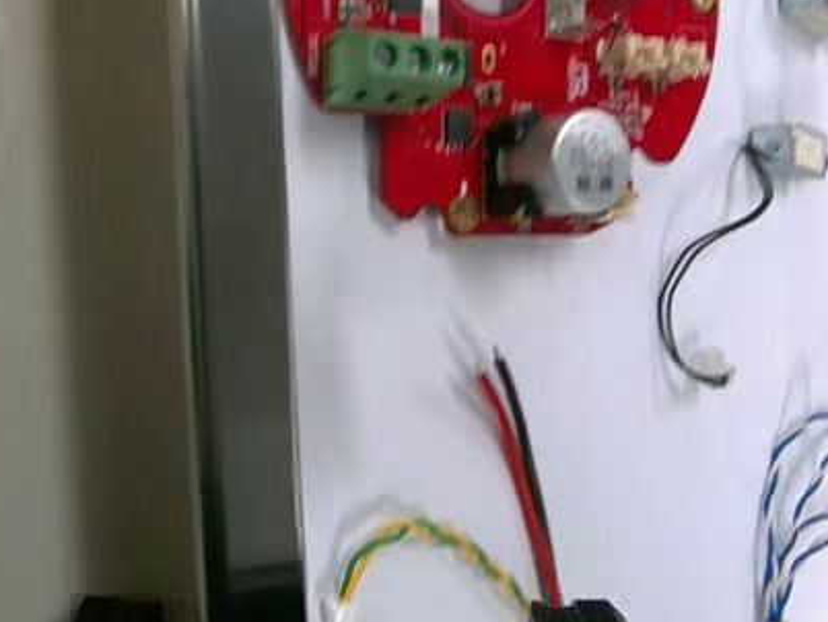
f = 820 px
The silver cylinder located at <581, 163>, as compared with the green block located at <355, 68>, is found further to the right in the image.
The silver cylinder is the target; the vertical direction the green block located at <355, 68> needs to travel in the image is down.
